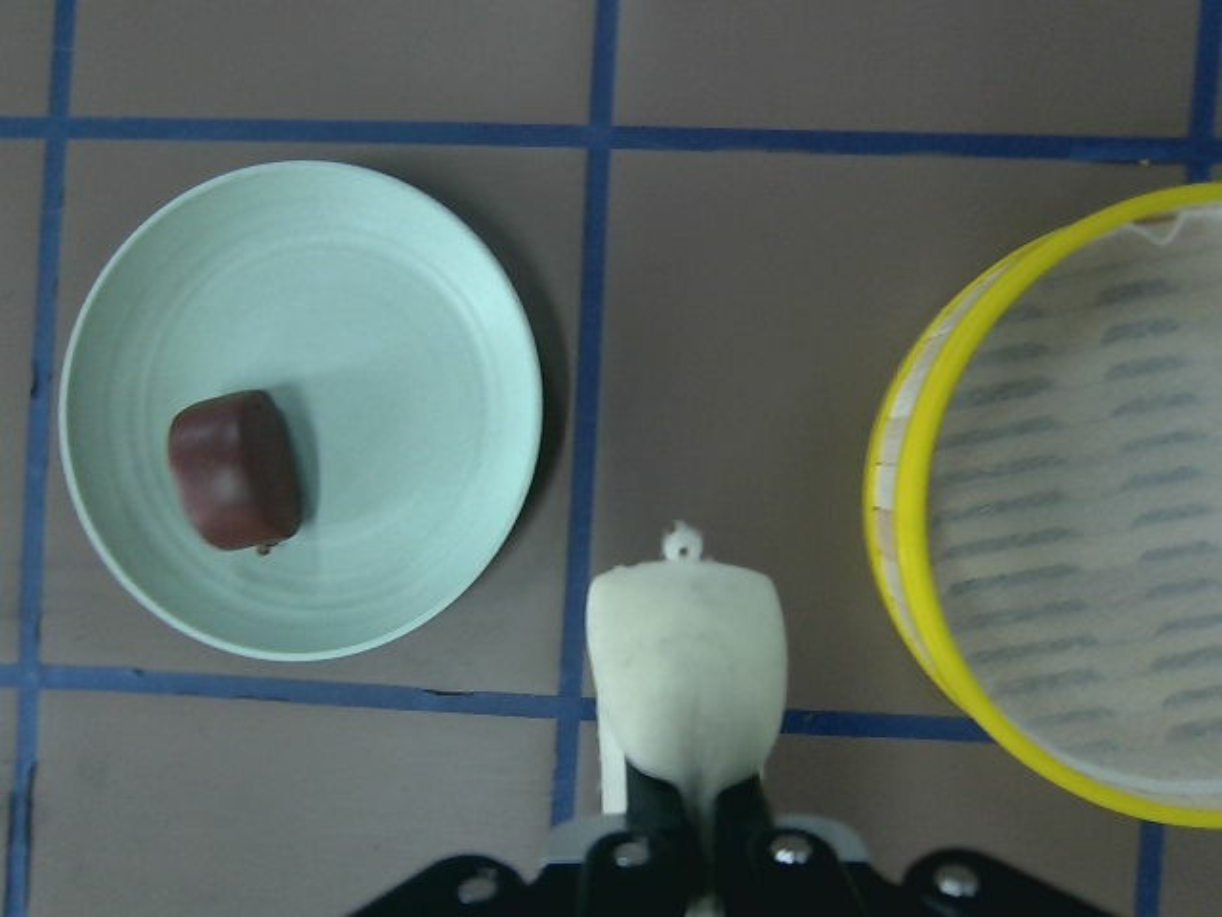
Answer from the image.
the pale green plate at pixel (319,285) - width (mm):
198
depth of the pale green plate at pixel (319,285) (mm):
376
